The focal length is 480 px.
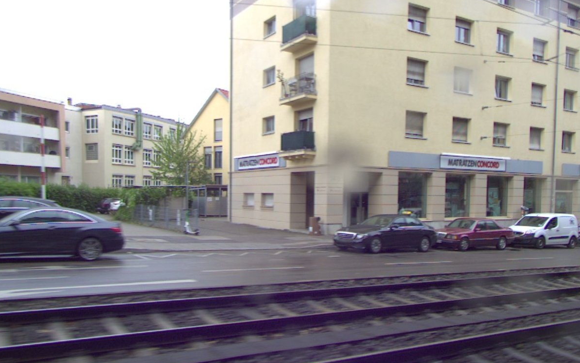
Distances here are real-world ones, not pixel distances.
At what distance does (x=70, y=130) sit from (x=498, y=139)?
42.0 metres

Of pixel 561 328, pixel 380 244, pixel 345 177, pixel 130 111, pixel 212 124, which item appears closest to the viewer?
pixel 561 328

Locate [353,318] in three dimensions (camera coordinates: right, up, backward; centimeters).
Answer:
(106, -221, -807)

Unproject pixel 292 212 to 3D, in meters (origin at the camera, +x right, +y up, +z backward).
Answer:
(0.08, -1.65, -26.75)

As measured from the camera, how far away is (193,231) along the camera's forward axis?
21.4 metres

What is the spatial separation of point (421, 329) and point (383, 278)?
481 centimetres

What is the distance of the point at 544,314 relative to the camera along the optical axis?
8.37 m

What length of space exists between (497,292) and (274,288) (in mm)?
4913

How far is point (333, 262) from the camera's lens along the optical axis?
15.2m

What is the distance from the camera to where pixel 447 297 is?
1001 cm

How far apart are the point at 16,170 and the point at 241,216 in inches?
1076

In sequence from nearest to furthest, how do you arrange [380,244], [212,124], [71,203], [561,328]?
[561,328] < [380,244] < [71,203] < [212,124]

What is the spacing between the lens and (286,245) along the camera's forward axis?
1931 cm

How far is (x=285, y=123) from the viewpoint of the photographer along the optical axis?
2685 cm

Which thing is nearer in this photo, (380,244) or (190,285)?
(190,285)

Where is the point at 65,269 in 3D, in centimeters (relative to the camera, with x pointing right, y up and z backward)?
(-586, -221, -1198)

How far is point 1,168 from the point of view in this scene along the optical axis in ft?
142

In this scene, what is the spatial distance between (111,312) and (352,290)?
4.88m

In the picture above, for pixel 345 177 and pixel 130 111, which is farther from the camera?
pixel 130 111

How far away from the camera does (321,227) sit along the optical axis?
942 inches

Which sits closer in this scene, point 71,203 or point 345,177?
point 345,177

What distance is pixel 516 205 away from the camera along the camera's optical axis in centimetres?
3262

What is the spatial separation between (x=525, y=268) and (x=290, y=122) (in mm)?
15293
